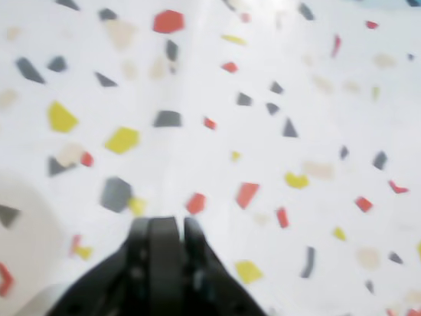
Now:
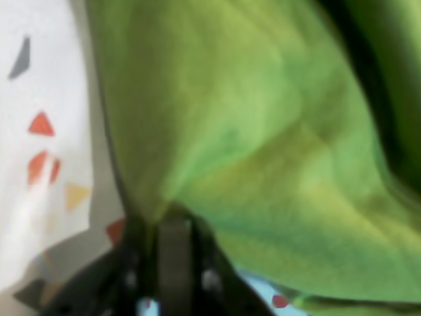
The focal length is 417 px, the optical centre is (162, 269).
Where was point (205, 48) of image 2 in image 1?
out of view
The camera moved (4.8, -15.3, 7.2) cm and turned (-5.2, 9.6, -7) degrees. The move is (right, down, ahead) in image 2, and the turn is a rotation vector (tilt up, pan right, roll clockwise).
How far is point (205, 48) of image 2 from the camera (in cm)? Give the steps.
In image 1: out of view, so can't triangulate
Depth by eye ~ 12.0 cm
